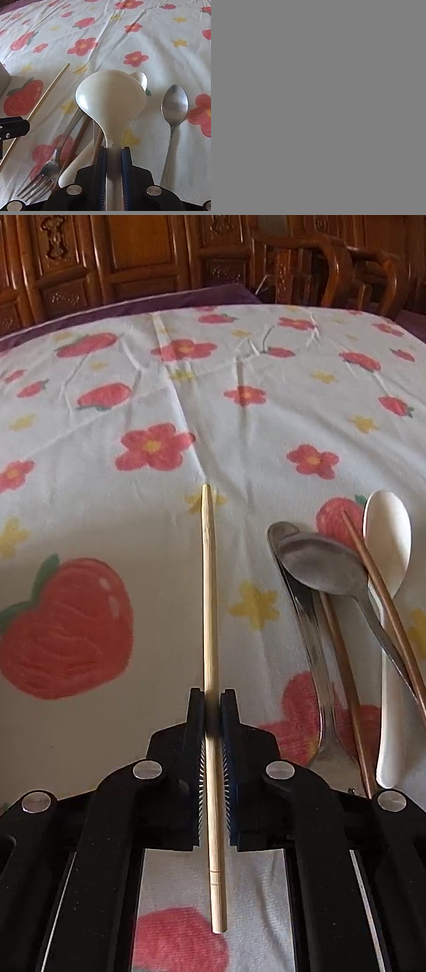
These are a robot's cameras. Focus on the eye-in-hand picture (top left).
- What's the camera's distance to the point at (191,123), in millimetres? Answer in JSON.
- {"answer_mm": 188}
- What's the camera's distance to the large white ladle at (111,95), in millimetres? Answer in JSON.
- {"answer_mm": 135}
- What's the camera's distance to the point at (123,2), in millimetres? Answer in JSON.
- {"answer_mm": 426}
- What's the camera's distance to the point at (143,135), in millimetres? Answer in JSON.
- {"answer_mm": 196}
